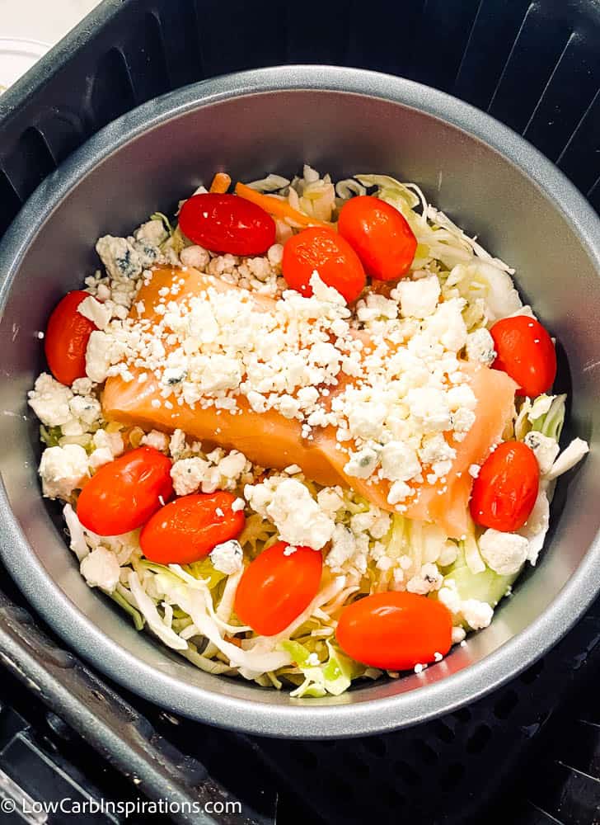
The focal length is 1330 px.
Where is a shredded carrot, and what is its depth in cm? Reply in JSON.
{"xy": [278, 207], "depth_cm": 39.9}
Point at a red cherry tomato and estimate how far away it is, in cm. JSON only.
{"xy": [395, 630], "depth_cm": 36.2}
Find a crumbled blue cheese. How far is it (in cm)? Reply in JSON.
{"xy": [291, 511], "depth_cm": 36.2}
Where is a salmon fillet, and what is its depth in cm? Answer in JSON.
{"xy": [286, 434], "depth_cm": 36.7}
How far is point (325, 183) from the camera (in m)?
0.404
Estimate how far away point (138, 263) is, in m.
0.390
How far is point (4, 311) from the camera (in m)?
0.365
